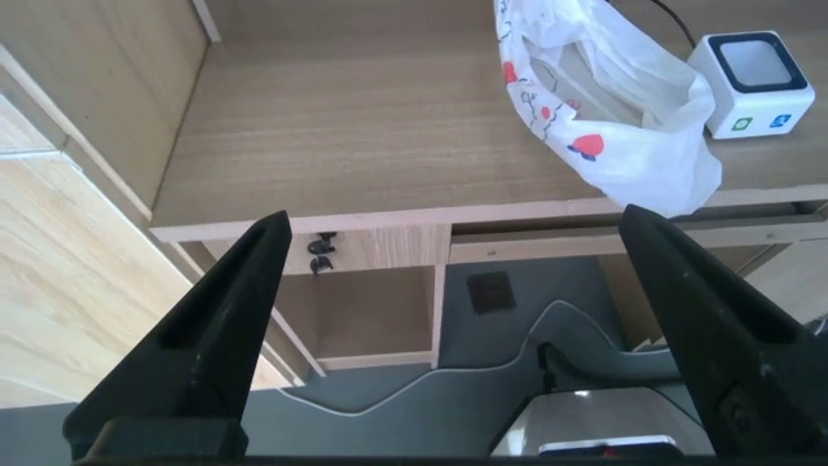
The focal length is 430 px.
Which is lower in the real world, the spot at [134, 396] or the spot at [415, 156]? the spot at [415, 156]
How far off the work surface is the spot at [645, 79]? approximately 0.022 meters
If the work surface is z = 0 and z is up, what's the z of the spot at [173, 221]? approximately 0.000 meters
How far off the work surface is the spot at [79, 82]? approximately 0.128 meters
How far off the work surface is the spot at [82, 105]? approximately 0.117 meters
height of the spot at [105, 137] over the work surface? approximately 0.084 meters
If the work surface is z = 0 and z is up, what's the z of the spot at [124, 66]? approximately 0.097 meters
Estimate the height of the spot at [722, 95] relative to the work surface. approximately 0.048 meters
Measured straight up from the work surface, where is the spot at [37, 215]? approximately 0.027 meters
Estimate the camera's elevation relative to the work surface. approximately 0.360 meters
